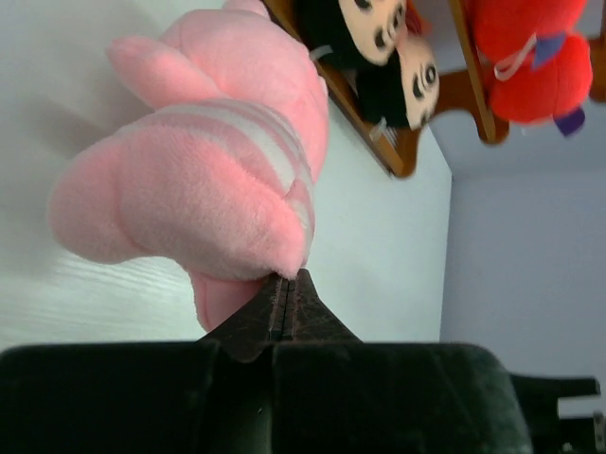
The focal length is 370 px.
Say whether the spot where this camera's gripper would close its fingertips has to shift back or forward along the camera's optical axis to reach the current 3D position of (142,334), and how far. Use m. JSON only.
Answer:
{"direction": "forward", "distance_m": 0.094}

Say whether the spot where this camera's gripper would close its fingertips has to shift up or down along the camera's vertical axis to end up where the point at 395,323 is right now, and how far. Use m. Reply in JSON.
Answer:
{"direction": "down", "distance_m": 0.135}

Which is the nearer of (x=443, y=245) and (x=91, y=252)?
(x=91, y=252)

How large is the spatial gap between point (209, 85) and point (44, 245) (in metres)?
0.127

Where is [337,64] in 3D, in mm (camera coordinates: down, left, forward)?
(-168, -32, 370)

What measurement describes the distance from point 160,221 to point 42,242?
126 millimetres

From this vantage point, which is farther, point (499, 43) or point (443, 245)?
point (443, 245)

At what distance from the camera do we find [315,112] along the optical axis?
0.196 meters

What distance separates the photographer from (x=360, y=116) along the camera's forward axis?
1.487 ft

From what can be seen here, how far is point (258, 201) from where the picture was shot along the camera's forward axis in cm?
12.1

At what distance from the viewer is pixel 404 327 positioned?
65.4cm

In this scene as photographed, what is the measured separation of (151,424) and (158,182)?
96 millimetres

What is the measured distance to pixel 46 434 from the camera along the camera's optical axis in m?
0.029

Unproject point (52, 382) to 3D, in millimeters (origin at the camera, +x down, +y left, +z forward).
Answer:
(13, 22, 32)

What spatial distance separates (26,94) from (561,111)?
48.9cm

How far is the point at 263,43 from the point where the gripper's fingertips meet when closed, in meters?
0.109

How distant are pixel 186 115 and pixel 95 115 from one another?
5.00 inches

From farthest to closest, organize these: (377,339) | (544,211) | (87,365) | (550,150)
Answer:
1. (544,211)
2. (550,150)
3. (377,339)
4. (87,365)

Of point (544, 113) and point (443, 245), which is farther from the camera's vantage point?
point (443, 245)

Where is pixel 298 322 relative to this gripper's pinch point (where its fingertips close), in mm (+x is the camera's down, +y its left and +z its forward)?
(5, -4, -61)

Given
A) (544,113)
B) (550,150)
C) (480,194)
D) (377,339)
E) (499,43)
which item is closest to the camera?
(499,43)

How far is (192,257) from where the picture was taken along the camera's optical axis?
121mm

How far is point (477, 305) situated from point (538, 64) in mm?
654

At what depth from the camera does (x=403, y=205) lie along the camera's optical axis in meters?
0.662

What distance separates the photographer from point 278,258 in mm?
123

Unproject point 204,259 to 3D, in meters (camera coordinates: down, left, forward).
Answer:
(0.009, 0.033, 0.120)

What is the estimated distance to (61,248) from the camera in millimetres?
203
